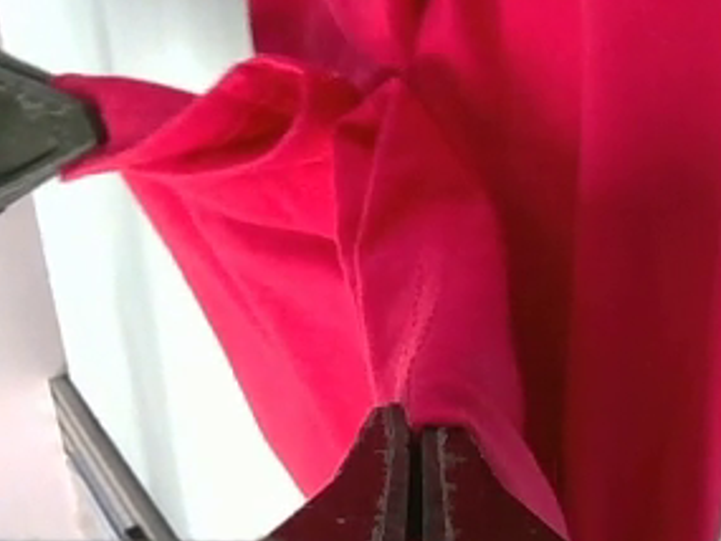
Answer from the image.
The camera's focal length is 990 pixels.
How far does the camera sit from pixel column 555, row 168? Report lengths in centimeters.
23.2 cm
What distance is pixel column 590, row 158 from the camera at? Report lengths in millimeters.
216 mm
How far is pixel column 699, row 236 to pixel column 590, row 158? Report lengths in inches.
1.2 in
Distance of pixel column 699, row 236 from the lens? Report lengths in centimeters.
20.7 cm
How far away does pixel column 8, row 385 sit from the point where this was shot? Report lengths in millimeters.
879 mm
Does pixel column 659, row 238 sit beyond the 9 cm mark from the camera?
yes
